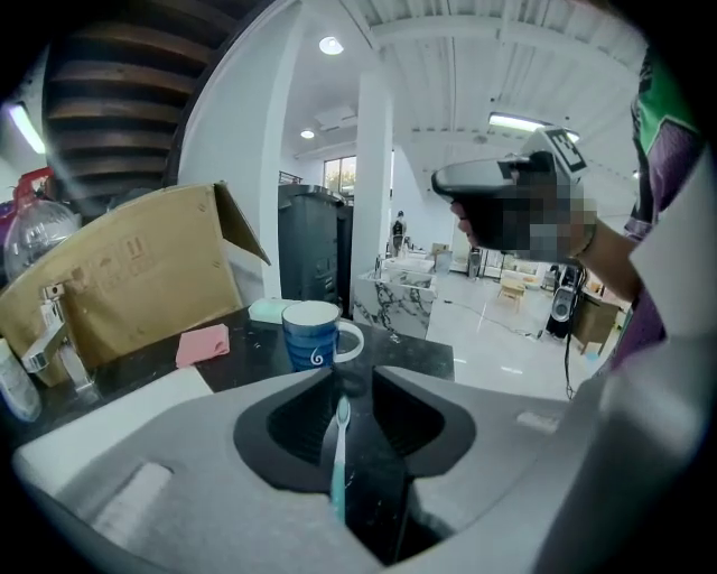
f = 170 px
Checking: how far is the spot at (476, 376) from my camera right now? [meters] 1.32 m
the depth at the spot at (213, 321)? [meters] 0.33 m
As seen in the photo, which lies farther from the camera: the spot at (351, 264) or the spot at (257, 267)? The spot at (351, 264)
